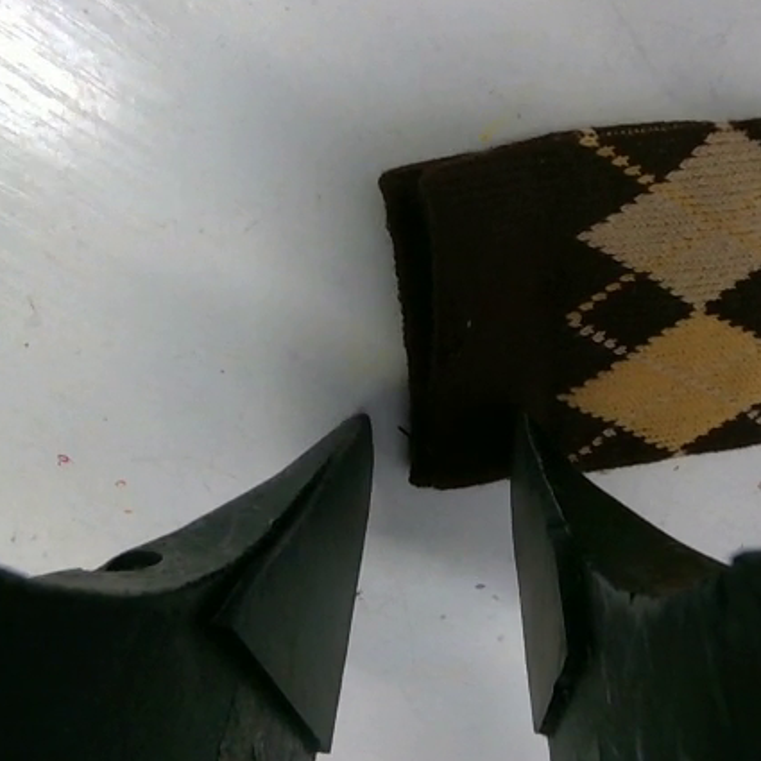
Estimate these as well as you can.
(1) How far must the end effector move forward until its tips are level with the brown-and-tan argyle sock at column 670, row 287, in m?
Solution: 0.015 m.
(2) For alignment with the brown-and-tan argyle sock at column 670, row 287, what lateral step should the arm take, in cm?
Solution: Right: 4.5 cm.
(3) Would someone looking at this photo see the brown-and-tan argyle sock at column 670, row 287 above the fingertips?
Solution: Yes.
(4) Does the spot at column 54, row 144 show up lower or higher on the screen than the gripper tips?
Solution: Higher.
